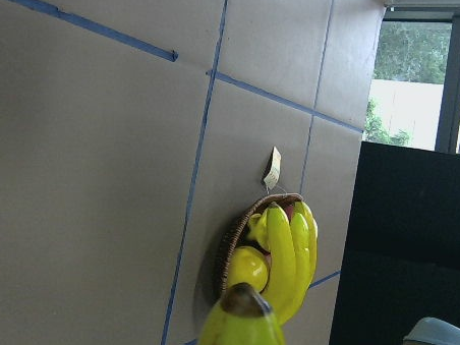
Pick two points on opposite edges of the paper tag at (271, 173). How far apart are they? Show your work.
Real span ≈ 7.1 cm
Edges: (267, 187), (279, 152)
Apparent span = √((279 − 267)² + (187 − 152)²) = 37 px
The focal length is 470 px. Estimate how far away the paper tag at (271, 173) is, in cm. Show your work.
Depth = focal length × real span ÷ apparent span = 470 × 7.1 ÷ 37 = 90.2 cm
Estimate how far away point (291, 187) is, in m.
0.95
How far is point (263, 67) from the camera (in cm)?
78.8
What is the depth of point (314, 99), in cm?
100.7
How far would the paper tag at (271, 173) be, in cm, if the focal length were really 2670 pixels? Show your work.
Depth = focal length × real span ÷ apparent span = 2670 × 7.1 ÷ 37 = 512.4 cm
